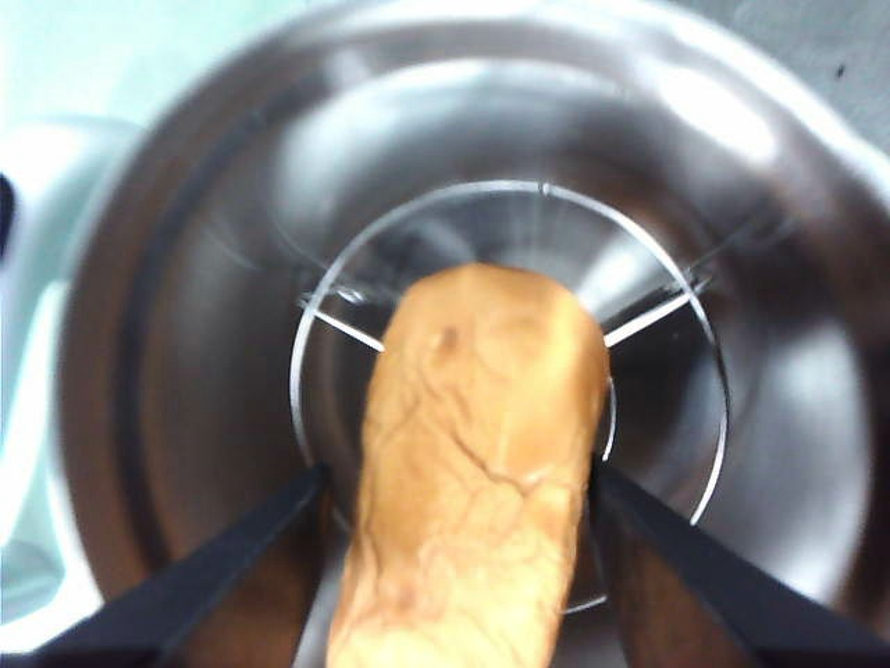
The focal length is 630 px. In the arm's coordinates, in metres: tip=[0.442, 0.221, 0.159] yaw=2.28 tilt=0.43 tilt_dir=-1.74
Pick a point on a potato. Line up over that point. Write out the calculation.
Potato: at (473, 461)
Going straight down, the gripper lands at: (461, 482)
Error right in the picture ≈ 0.006 m
Error up in the picture ≈ 0.008 m
Picture right, in the arm's axes = (cos(yaw), sin(yaw)) = (cos(2.28), sin(2.28)) = (-0.651, 0.759)
Picture up, in the arm's axes = (-sin(yaw), cos(yaw)) = (-0.759, -0.651)
Move = error right × picture right + error up × picture up = 0.006 × (-0.651, 0.759) + 0.008 × (-0.759, -0.651) = (-0.010, -0.001) m
Target = tip + move = (0.442, 0.221) + (-0.010, -0.001) = (0.432, 0.220) m
Length of the move = √((-0.010)² + (-0.001)²) = 0.010 m
Already lined up (within 0.02 m)? 0.010 < 0.02, so yes
